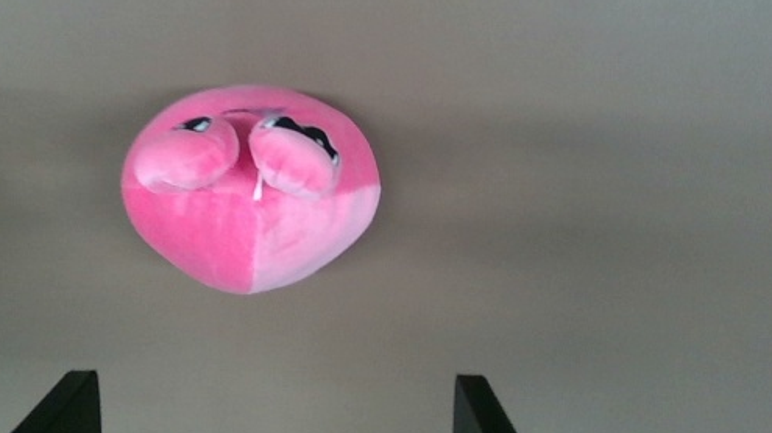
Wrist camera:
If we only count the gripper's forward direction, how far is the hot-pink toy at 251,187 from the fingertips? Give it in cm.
20.5 centimeters
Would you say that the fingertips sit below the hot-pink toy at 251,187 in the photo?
yes
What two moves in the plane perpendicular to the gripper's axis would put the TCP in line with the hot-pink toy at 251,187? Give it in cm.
3.0 centimeters left and 2.6 centimeters up
